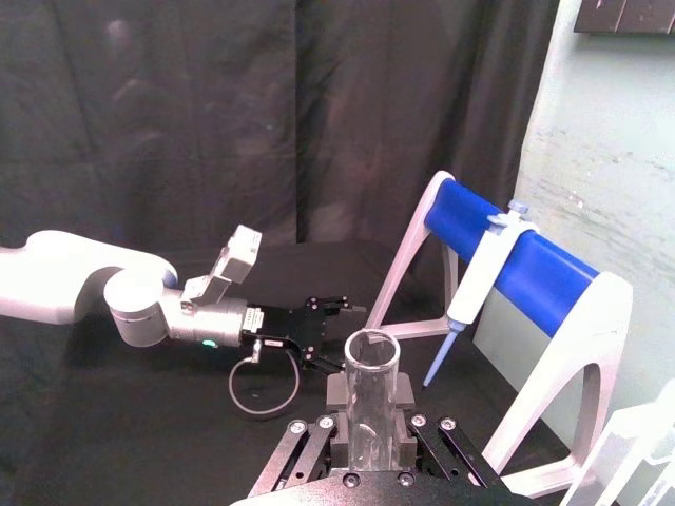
Using depth, how far is point (x=104, y=396) from point (x=224, y=284)?
25.2cm
Which of the two, point (x=482, y=207) or point (x=553, y=206), is further from the camera?
Point (x=553, y=206)
Distance of point (x=224, y=284) from the lens?
40.9cm
Determine whether point (x=104, y=396) is positioned at a distance of less than 40cm from the camera.
Nope
Is point (x=363, y=118) set back farther from the camera than point (x=41, y=265)?
Yep
What is the true 3D distance from point (x=55, y=154) to point (x=41, y=265)?
38.4cm
Let me know the depth of point (x=55, y=154).
72.7cm
What is the Euclidean distance between point (x=363, y=118) and point (x=553, y=206)?
42.3cm
